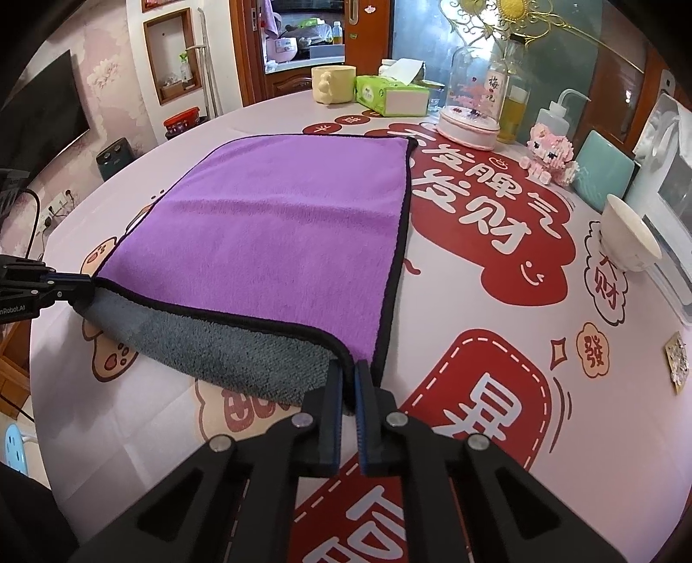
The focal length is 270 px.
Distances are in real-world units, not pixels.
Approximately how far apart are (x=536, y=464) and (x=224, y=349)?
20.7cm

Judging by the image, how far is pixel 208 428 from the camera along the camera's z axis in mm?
128

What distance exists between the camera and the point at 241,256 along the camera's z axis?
0.194 metres

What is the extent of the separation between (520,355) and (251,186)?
288 millimetres

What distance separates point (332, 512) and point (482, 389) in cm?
11.4

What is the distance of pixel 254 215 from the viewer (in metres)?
0.221

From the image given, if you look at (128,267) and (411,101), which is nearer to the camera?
(128,267)

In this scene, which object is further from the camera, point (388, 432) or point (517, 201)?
point (517, 201)

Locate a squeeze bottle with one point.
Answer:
(552, 115)

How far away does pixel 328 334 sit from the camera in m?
0.134

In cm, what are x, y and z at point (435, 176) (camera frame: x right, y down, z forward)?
(10.2, -14.0, 27.2)

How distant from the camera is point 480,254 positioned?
0.670 feet

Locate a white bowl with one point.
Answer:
(627,236)

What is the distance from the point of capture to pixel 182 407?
13.3 centimetres

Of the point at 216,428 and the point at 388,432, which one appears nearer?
the point at 388,432

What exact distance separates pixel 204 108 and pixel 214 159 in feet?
4.694

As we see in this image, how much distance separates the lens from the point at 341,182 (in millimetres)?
248

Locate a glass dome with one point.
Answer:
[469, 100]

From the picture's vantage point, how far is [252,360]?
0.134m

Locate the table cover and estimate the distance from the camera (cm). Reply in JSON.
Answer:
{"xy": [498, 269], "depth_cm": 19.6}

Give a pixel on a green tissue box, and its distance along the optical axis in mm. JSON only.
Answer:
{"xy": [389, 95], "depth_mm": 358}

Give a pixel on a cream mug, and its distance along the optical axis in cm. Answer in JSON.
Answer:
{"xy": [331, 85], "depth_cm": 38.9}

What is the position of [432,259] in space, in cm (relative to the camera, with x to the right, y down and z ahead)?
(6.7, -3.0, 20.0)
